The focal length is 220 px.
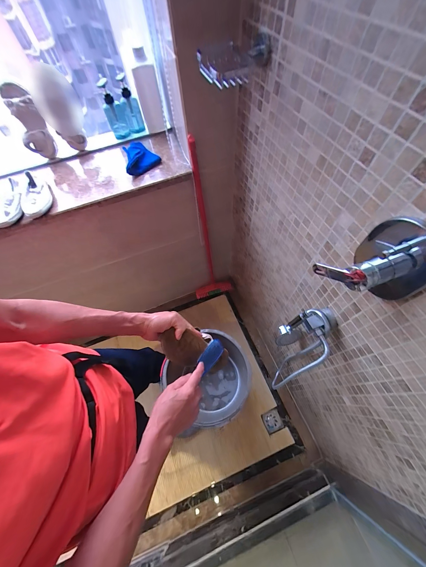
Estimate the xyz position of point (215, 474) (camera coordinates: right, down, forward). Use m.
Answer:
(0.011, 0.899, 1.018)

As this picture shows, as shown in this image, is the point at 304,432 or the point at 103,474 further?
the point at 304,432

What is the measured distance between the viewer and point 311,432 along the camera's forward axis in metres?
1.006

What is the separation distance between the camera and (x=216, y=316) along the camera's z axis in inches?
56.02

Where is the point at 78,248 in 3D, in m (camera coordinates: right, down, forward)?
(-0.510, -0.133, 0.825)

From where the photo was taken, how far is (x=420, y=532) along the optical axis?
1.681 feet

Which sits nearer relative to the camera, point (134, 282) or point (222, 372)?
point (222, 372)

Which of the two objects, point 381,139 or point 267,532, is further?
point 267,532

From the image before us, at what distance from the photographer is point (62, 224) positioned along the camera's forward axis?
0.692 metres

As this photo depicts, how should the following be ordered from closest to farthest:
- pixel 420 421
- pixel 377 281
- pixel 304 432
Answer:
pixel 377 281
pixel 420 421
pixel 304 432

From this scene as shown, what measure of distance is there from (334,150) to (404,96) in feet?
0.389

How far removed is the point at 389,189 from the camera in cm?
31.5

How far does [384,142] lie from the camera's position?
298 mm

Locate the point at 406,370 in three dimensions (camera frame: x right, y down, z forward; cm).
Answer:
(35.9, 16.1, 40.3)

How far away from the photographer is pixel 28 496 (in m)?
0.200

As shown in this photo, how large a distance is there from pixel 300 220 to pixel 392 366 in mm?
365

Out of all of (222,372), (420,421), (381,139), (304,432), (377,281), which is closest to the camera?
(381,139)

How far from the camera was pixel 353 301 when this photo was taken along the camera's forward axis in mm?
469

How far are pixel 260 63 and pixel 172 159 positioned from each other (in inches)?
14.82

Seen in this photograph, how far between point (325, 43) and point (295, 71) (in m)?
0.077

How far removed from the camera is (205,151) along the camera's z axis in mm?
704

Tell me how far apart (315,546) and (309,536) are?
32 mm

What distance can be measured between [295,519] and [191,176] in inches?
52.17
